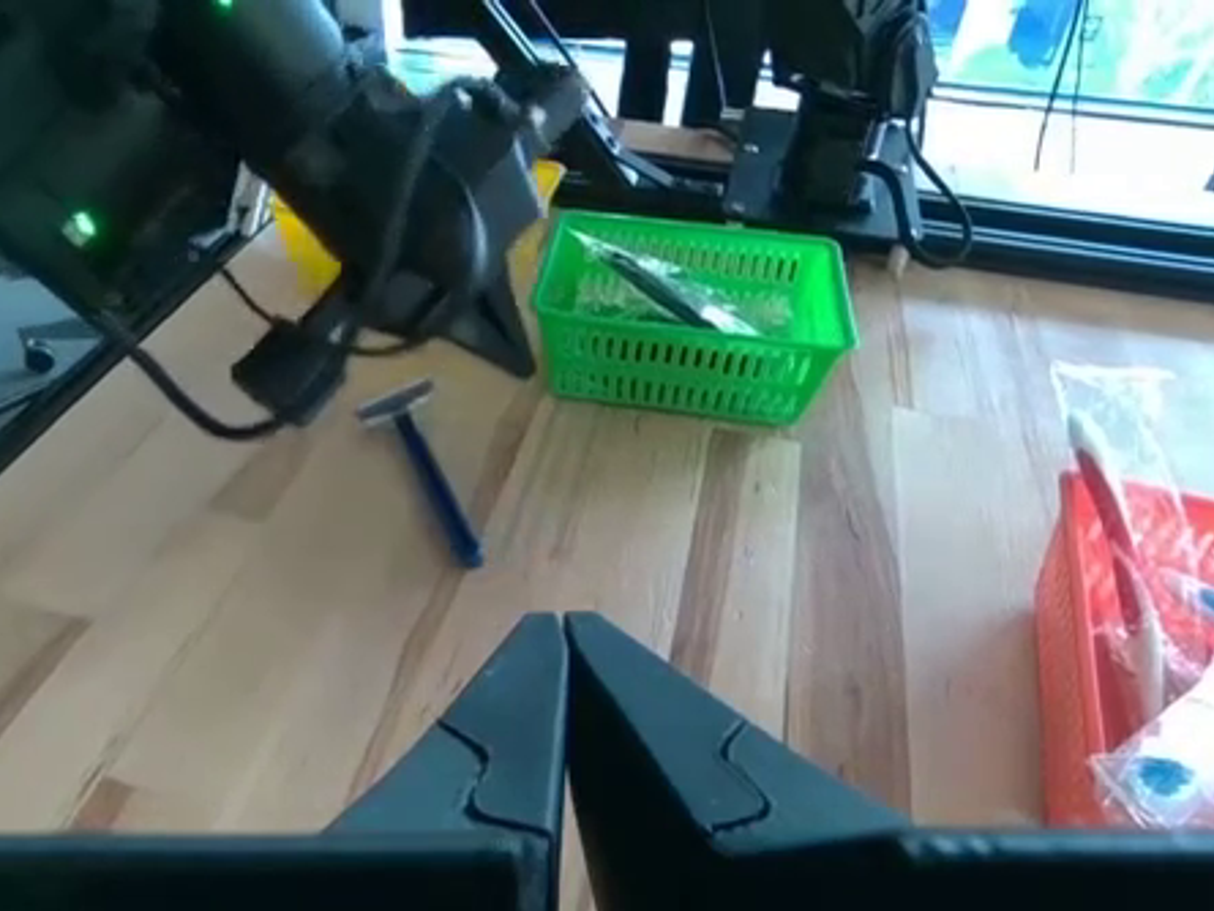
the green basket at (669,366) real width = 6.1 inches
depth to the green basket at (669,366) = 17.1 inches
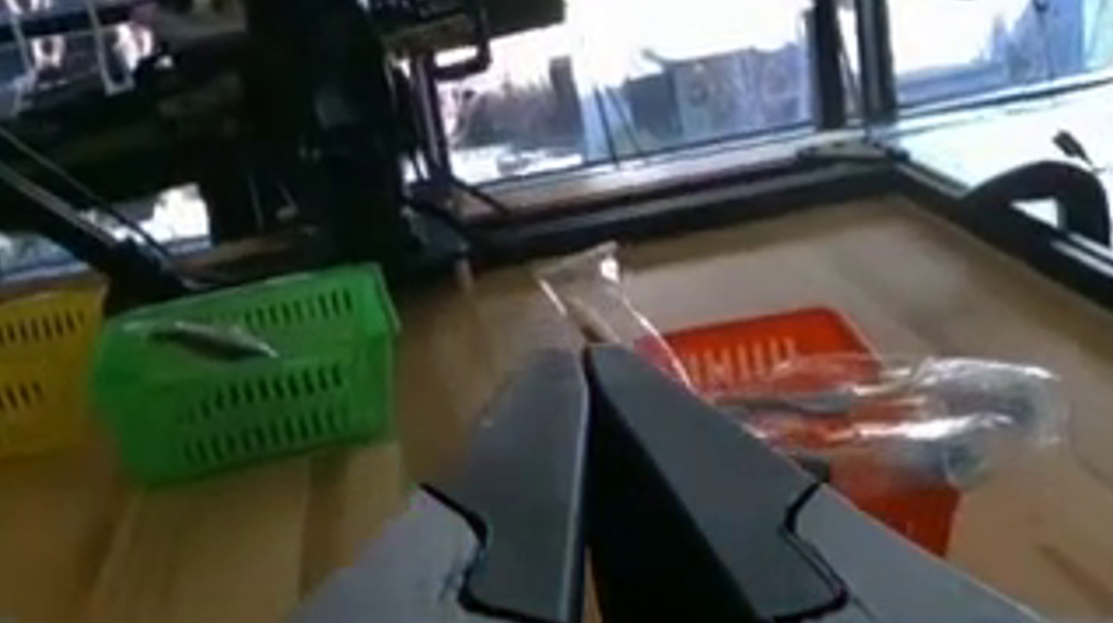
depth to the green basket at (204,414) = 21.5 inches
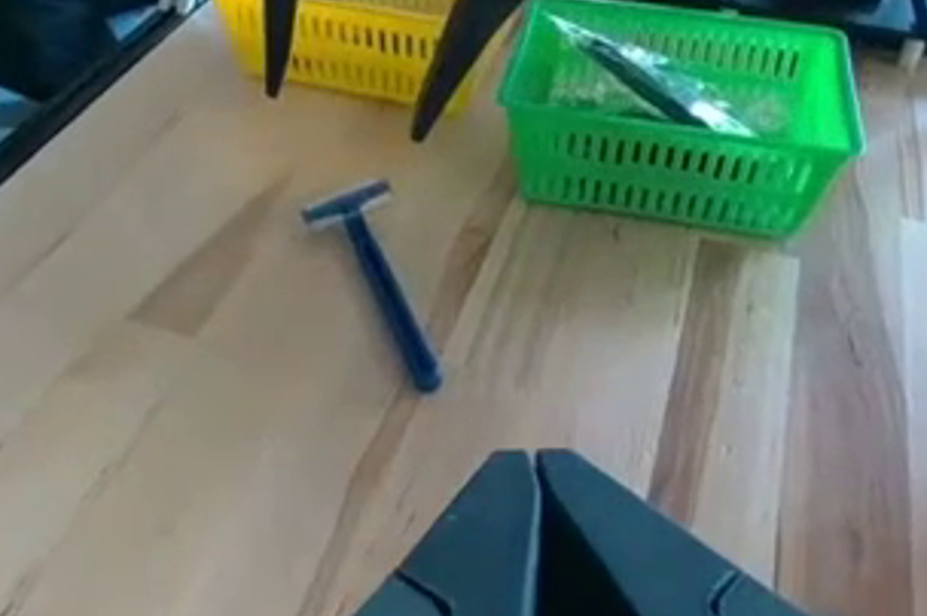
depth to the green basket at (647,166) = 17.0 inches
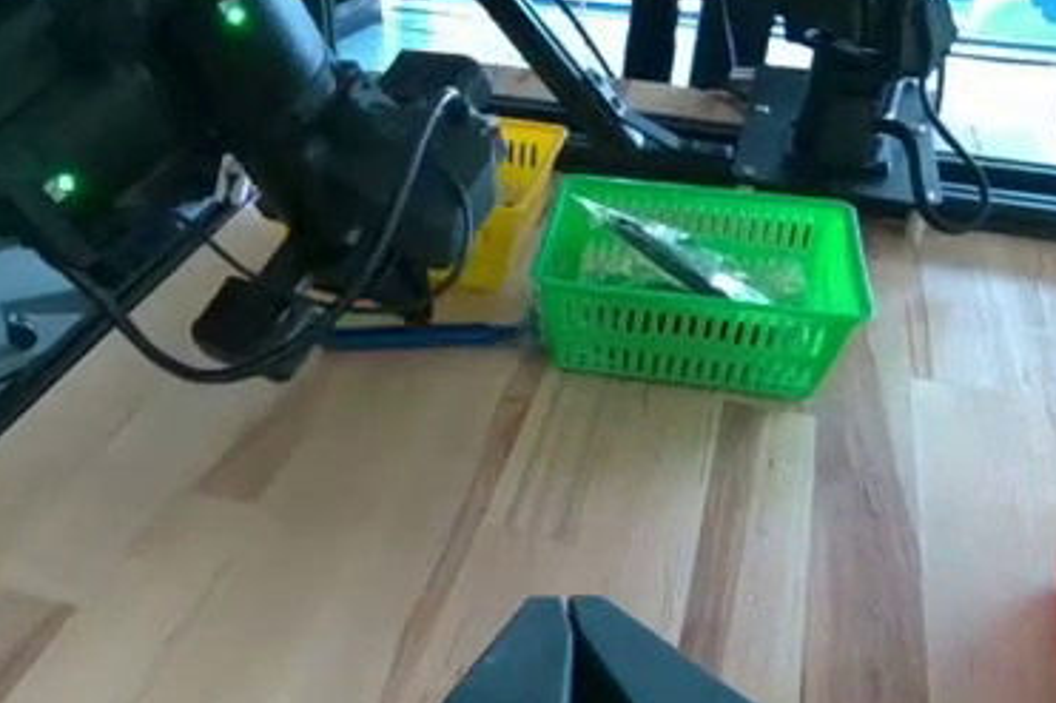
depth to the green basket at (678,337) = 17.1 inches
